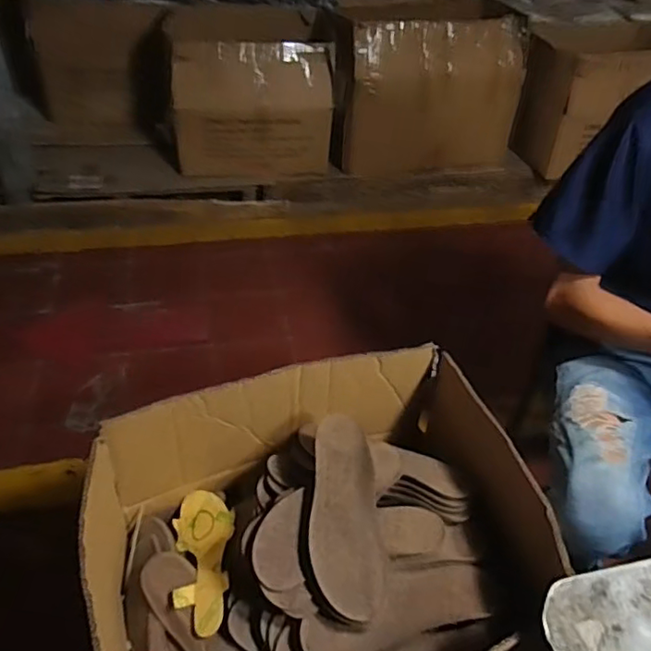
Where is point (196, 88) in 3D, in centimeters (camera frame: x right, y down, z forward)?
(-39.5, -72.7, 178.2)

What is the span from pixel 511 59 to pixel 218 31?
946 mm

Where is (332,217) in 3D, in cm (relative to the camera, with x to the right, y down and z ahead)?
(2.5, -39.0, 210.6)

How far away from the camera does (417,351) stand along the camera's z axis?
0.878m

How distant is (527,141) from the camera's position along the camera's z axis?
2.113m

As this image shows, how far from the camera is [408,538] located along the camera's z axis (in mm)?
770

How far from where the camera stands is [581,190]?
0.787m

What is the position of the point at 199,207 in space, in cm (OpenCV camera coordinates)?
(-42.5, -39.7, 195.8)

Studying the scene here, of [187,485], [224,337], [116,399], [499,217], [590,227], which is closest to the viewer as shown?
[590,227]

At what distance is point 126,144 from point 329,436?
1.698 m

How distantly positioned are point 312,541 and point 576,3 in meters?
2.512

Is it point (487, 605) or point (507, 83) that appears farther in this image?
point (507, 83)

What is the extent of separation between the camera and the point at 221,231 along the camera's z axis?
2008 mm

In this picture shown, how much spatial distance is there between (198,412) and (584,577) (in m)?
0.501

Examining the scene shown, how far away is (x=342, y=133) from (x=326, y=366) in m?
1.326

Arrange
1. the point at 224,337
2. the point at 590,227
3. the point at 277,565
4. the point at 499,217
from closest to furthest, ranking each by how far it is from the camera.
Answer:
1. the point at 277,565
2. the point at 590,227
3. the point at 224,337
4. the point at 499,217

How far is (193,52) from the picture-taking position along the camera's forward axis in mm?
1737

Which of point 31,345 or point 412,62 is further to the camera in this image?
point 412,62

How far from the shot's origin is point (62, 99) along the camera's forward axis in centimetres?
205.7

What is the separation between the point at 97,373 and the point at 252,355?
1.219ft

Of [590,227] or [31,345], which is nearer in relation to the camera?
[590,227]

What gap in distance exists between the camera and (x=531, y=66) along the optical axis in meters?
2.035

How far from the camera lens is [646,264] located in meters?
0.842
